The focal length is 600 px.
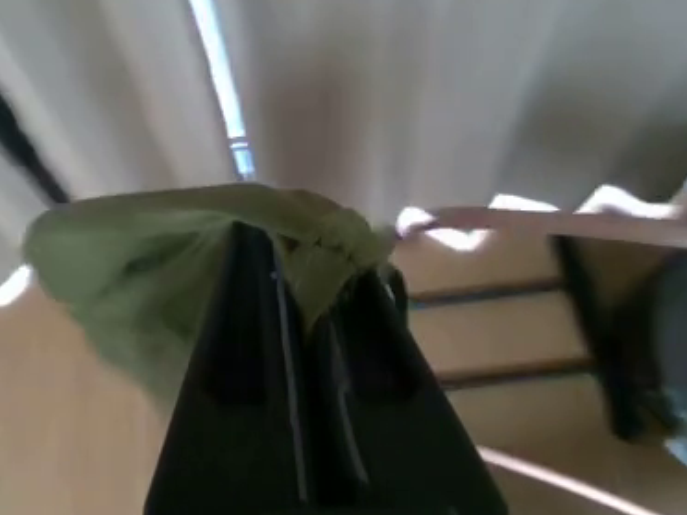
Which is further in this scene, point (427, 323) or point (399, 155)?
point (427, 323)

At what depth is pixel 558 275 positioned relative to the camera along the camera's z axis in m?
1.202

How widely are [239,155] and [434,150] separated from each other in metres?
0.311

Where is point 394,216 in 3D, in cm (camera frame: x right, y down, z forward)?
(8.9, -7.7, 115.9)

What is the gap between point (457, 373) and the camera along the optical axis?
113.7 centimetres

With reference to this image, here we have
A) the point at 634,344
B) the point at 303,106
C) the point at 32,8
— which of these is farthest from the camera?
the point at 634,344

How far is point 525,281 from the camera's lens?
3.938 ft

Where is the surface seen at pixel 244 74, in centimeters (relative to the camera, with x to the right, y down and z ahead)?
(-12.9, -23.7, 76.2)

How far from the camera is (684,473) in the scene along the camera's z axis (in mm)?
1073

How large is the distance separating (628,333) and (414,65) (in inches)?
23.24

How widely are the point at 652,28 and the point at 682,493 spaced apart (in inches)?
28.51

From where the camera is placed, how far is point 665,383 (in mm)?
964

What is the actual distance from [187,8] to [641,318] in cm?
82.7

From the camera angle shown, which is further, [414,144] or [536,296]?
[536,296]

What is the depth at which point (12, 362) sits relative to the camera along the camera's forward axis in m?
1.119

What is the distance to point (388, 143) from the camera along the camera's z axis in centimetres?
94.2

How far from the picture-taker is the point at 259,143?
0.893 metres

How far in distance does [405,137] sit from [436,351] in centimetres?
42.4

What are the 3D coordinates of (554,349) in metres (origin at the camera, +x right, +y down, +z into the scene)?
(0.370, 0.165, 1.155)

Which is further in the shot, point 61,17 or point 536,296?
point 536,296

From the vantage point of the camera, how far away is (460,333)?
1168 mm

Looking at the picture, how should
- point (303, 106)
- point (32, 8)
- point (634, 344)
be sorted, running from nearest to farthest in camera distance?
1. point (32, 8)
2. point (303, 106)
3. point (634, 344)

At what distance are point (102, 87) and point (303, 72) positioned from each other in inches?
10.51
